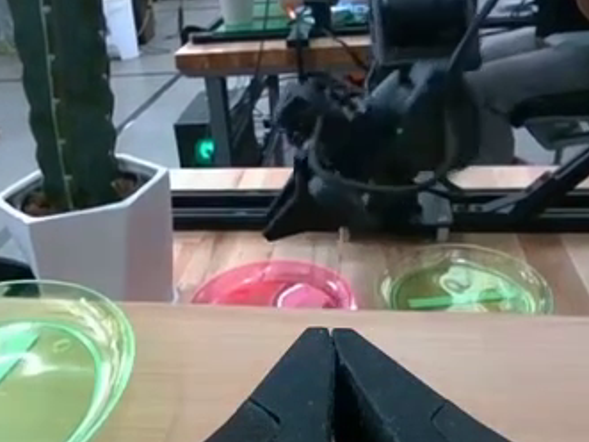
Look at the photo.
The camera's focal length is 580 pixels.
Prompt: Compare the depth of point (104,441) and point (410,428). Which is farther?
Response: point (104,441)

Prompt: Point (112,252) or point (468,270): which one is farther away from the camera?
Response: point (468,270)

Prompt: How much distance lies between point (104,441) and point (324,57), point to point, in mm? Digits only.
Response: 1536

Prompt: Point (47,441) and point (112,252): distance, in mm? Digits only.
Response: 235

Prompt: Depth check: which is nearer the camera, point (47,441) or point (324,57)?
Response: point (47,441)

